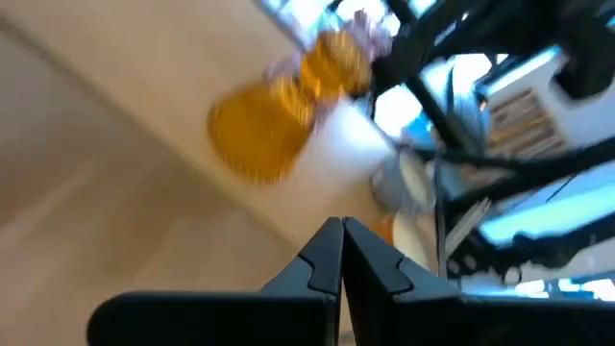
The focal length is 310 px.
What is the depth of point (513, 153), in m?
3.334
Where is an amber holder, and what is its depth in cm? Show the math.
Location: (287, 106)
Edge pixels: (225, 163), (353, 36)
Apparent size = sqrt((353 - 225)^2 + (163 - 36)^2) = 180 px
Real size: about 10.9 cm
Depth = focal length * real size / apparent size = 310 * 10.9 / 180 = 18.8 cm
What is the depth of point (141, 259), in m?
0.270
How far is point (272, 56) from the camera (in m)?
0.276
